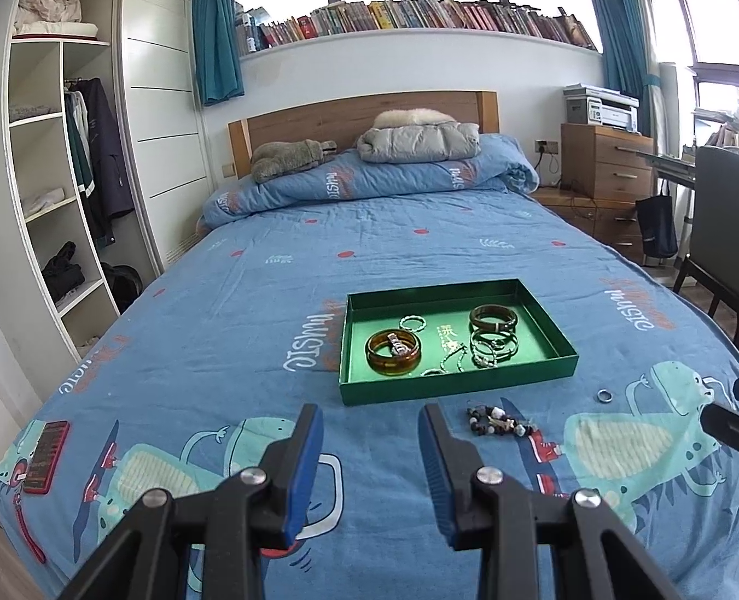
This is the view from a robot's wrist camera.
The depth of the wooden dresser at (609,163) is 55 in.
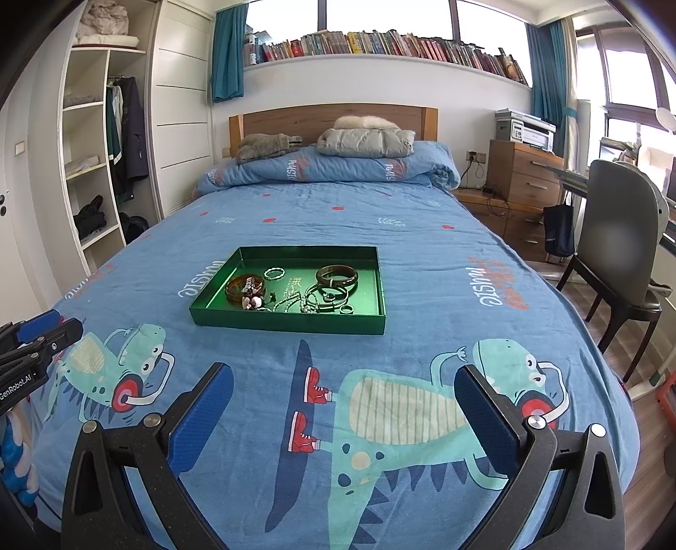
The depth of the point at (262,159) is 53 in.
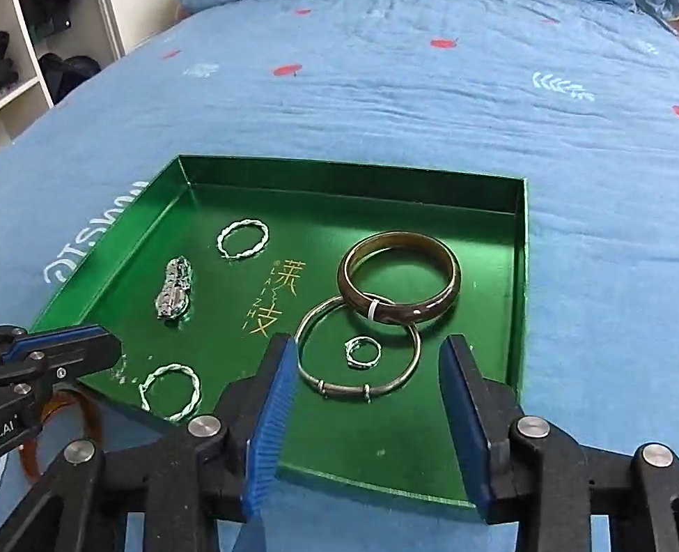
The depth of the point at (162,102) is 22 in.
